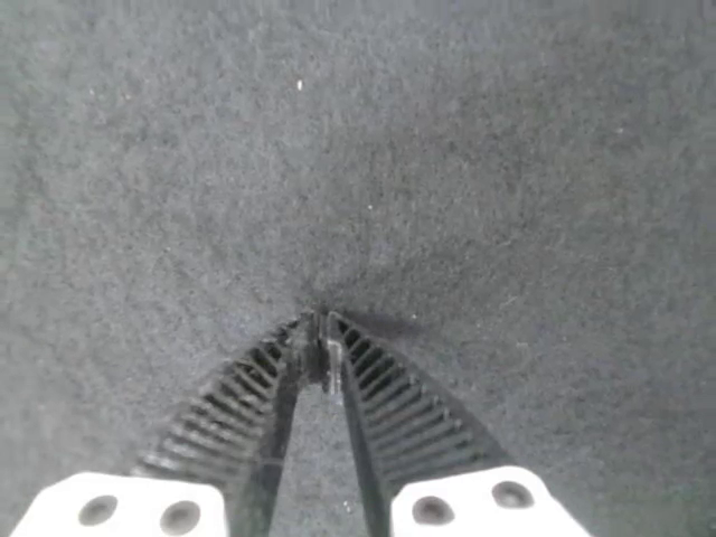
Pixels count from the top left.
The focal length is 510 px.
(1) Depth reading at point (66, 472)?
A) 0.069 m B) 0.201 m C) 0.141 m D) 0.098 m
Solution: C
(2) Let me know whether point (610, 311) is farther from the camera than 0.2 m.
A) No B) Yes
Solution: A
(3) In three-dimensional space, how far apart are point (66, 472) and point (104, 370)?
A) 0.070 m B) 0.034 m C) 0.144 m D) 0.294 m
Solution: B
